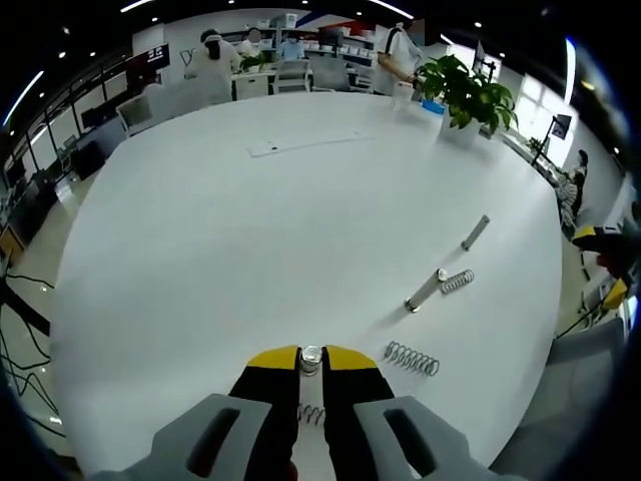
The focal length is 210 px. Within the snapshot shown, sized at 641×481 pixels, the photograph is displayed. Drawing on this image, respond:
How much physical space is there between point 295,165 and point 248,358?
292mm

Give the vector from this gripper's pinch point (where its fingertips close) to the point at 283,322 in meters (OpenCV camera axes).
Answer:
(-0.030, 0.004, 0.060)

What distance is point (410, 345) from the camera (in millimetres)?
165

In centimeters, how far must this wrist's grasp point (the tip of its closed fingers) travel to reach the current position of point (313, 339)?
5.4

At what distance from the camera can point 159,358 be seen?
0.137 metres

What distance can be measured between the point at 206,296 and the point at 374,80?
1647 millimetres

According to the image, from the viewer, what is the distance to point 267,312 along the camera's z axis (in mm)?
180

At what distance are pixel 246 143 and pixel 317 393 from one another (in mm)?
443

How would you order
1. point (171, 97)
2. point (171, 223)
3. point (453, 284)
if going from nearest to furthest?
point (453, 284) < point (171, 223) < point (171, 97)

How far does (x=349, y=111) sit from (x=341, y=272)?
2.063 feet

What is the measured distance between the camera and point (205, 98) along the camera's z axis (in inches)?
30.81

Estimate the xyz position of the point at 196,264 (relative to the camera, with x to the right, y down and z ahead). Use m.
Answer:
(-0.128, 0.015, 0.204)

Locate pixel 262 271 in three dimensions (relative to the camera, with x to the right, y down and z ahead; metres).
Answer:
(-0.052, 0.021, 0.206)

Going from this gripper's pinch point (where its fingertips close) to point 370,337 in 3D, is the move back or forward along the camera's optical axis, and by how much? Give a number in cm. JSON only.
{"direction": "forward", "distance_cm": 5.4}

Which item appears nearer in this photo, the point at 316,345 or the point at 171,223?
the point at 316,345

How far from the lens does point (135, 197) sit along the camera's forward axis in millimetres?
276

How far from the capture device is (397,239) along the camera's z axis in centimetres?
24.3

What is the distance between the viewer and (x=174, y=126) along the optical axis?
1.728 feet

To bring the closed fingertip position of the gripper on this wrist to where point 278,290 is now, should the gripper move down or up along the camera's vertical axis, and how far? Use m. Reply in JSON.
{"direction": "up", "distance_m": 0.021}

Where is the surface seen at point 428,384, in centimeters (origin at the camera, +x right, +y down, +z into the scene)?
(10.1, 11.9, 14.0)

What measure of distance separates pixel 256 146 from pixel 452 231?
1.257 feet

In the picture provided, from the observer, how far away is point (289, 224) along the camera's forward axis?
246 millimetres

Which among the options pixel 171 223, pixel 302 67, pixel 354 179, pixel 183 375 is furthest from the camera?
pixel 302 67

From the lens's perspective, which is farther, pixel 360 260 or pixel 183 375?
pixel 360 260

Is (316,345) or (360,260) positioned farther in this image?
(360,260)

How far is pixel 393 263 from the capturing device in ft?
0.725

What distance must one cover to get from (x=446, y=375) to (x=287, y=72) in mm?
3062
